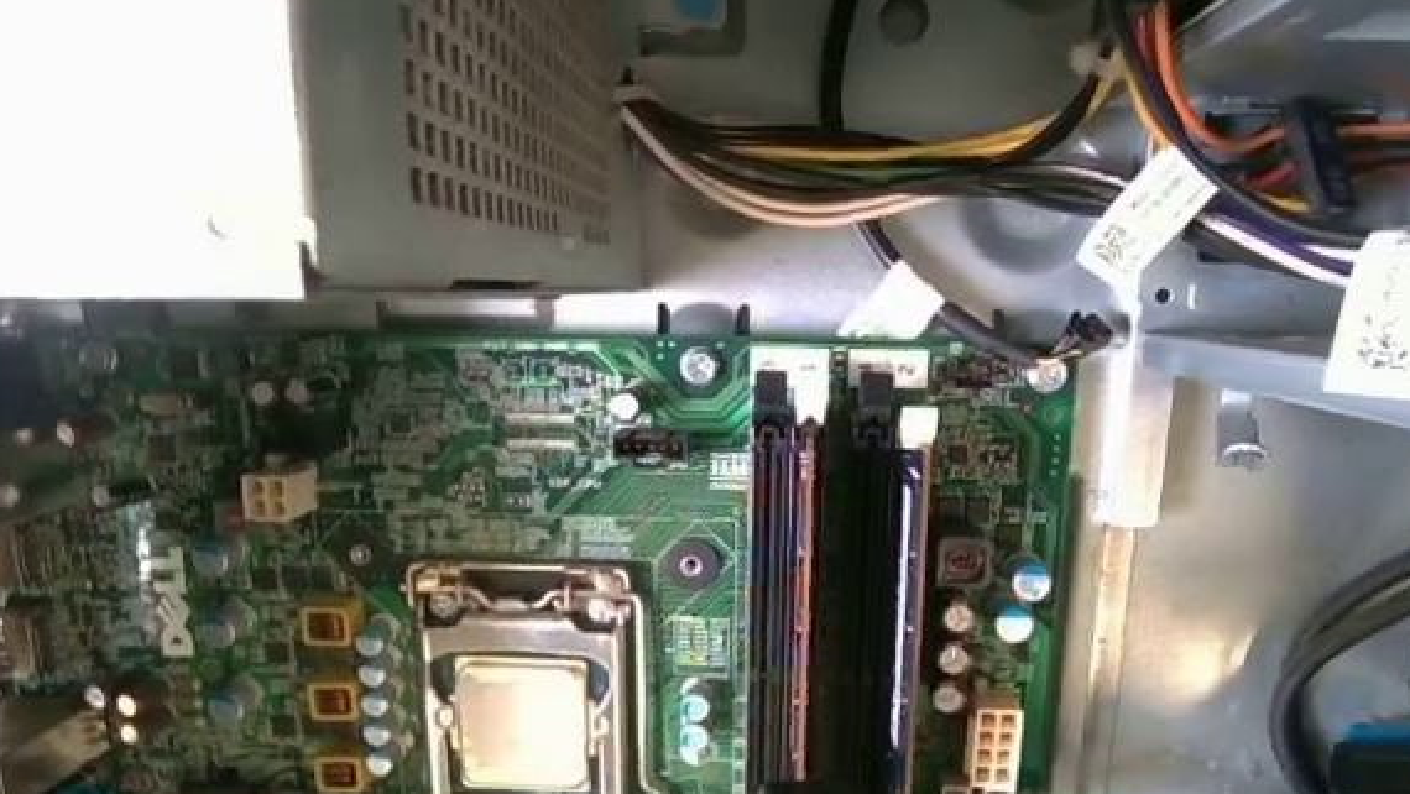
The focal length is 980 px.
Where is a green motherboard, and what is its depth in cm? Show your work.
Pixel: (429, 587)
Endpoints: (102, 710), (1054, 682)
Apparent size = √((1054 - 102)² + (710 - 682)²) = 952 px
Actual size ≈ 22.2 cm
Distance = focal length · actual size / apparent size = 980 · 22.2 / 952 = 22.9 cm
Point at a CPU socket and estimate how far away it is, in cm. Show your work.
Pixel: (535, 654)
Endpoints: (429, 701), (644, 701)
Apparent size = 644 - 429 = 215 px
Actual size ≈ 4.9 cm
Distance = focal length · actual size / apparent size = 980 · 4.9 / 215 = 22.3 cm
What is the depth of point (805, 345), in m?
0.21
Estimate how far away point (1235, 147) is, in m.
0.17
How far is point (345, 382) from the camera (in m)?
0.21
